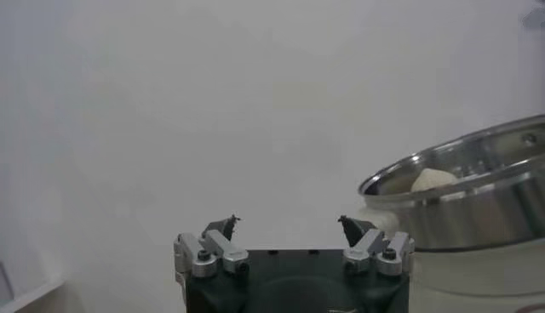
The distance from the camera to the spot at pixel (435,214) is 0.301 m.
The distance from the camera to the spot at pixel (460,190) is 0.282 m.
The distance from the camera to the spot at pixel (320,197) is 0.678 m.
